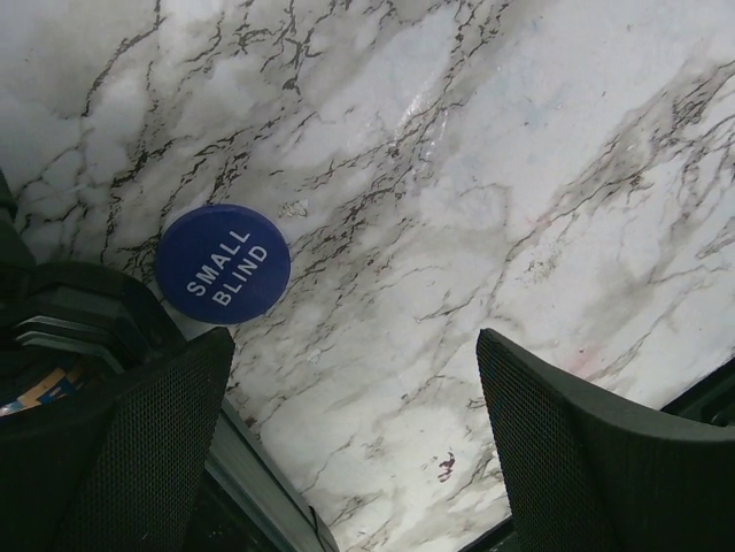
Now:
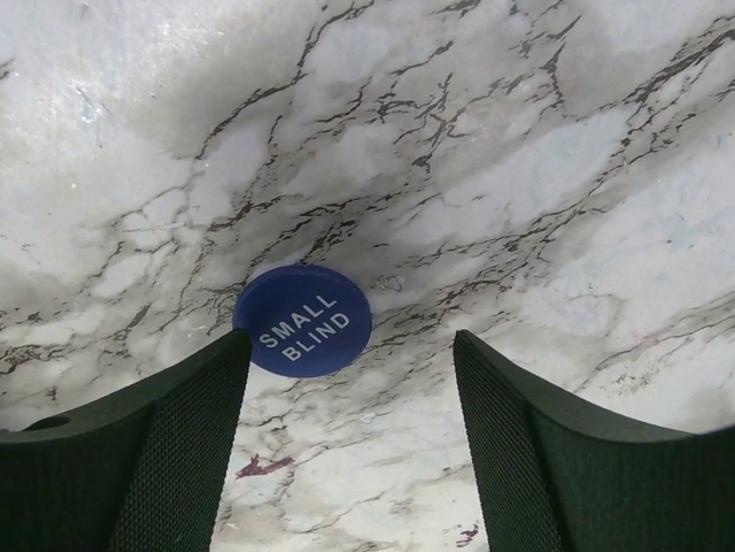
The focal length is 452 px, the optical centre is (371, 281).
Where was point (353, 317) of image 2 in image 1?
[269, 249]
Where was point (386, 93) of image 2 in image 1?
[241, 25]
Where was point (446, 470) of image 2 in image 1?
[404, 398]
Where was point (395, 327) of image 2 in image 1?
[313, 253]
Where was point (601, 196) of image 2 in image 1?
[455, 90]
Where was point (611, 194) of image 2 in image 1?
[463, 88]
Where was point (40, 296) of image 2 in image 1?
out of view
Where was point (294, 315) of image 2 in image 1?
[214, 256]
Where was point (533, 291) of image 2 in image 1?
[426, 193]
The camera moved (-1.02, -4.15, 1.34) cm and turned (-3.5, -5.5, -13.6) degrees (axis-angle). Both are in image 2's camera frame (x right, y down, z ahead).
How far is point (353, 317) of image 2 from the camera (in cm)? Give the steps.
In image 1: (269, 249)
Lens distortion: small
Without the rotation = (269, 249) rotated by (3.5, 5.5, 13.6) degrees = (326, 204)
Disparity in y = 204 - 317 = -113 px
Pixels from centre = 204 - 281 = -77 px
Depth = (focal length * move down - pixels from centre * move ahead) / disparity = (452 * (-4.15) - (-77) * 1.34) / (-113) = (-1875.8 - (-103.18)) / (-113) = -1772.62 / (-113) = 15.7 cm
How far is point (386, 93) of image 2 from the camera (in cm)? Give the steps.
In image 1: (241, 25)
Lens distortion: small
Without the rotation = (241, 25) rotated by (3.5, 5.5, 13.6) degrees = (350, -27)
Disparity in y = -27 - 93 = -120 px
Pixels from centre = -27 - 281 = -308 px
Depth = (focal length * move down - pixels from centre * move ahead) / disparity = (452 * (-4.15) - (-308) * 1.34) / (-120) = (-1875.8 - (-412.72)) / (-120) = -1463.08 / (-120) = 12.2 cm
